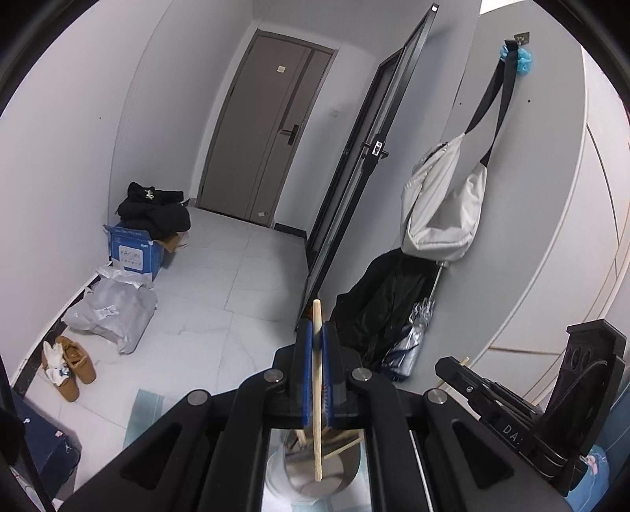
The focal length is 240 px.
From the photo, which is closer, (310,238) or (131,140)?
(131,140)

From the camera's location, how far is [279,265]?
1878mm

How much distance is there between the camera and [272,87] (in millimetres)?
1827

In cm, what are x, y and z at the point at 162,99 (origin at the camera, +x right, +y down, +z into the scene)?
(-88.9, -99.5, 95.6)

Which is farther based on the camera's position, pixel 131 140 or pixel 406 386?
pixel 131 140

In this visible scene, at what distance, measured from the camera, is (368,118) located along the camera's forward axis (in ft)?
5.642

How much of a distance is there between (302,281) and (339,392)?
1713 millimetres

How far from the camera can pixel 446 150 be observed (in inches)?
16.86

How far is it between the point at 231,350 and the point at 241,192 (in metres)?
1.782

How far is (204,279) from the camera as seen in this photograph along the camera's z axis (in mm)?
1378

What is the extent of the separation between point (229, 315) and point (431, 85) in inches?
57.76

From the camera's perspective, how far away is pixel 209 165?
2.145 m

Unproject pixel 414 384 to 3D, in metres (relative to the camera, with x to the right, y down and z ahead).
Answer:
(0.259, 0.299, 0.544)

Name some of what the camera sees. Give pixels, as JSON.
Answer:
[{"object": "holder", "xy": [315, 477]}]

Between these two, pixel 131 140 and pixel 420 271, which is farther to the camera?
pixel 131 140

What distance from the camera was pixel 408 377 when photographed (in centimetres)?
57.1

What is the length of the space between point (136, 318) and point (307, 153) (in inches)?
80.36

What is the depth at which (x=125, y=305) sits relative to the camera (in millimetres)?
783
